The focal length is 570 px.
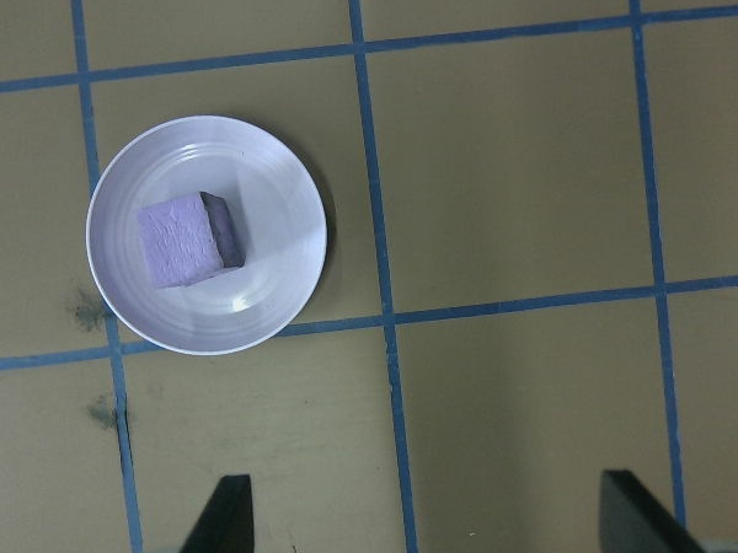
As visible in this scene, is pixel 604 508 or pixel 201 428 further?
pixel 201 428

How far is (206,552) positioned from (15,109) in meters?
0.514

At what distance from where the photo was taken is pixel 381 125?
1.622ft

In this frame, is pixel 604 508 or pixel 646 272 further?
pixel 646 272

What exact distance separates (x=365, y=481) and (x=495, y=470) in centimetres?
11.4

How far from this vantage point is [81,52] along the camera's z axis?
49.6 centimetres

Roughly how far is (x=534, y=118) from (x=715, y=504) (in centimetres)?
37.8

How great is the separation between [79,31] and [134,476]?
39.1 centimetres

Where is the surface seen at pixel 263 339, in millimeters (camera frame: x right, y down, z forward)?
(-87, 52, 471)

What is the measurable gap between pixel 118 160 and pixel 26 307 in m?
0.157

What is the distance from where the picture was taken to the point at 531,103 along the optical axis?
49.3 centimetres

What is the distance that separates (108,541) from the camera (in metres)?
0.503

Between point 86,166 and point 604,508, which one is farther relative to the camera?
point 86,166

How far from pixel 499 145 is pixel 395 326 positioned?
18.2 cm

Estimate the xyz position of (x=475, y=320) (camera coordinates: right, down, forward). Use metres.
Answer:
(0.093, 0.038, 0.496)

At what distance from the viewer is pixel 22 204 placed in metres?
0.499

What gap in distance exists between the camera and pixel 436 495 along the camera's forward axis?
0.499 m

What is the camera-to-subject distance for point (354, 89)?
19.44 inches

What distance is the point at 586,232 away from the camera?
49.4cm

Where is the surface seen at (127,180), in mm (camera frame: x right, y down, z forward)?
(-204, -82, 484)

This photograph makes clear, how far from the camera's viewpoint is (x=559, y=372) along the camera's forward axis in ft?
1.627
